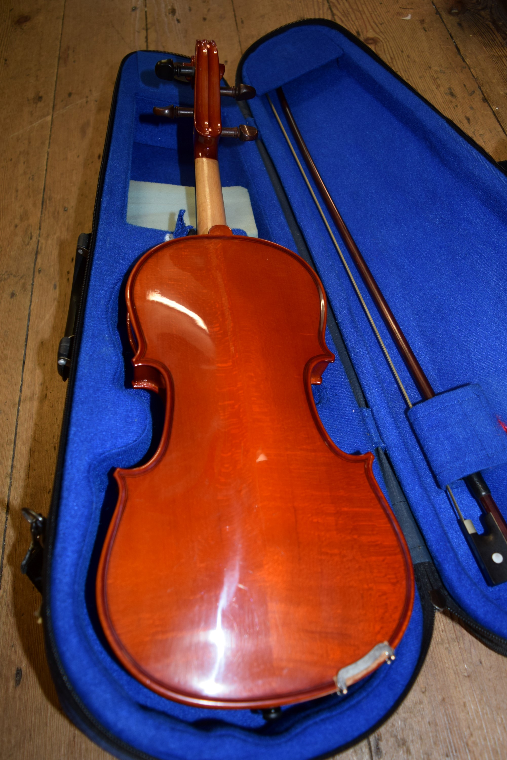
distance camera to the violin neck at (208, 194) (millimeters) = 514
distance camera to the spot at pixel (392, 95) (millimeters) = 580
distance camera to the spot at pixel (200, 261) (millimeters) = 444
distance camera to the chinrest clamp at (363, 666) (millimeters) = 323
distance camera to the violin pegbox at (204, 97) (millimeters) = 519
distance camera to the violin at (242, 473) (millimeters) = 351
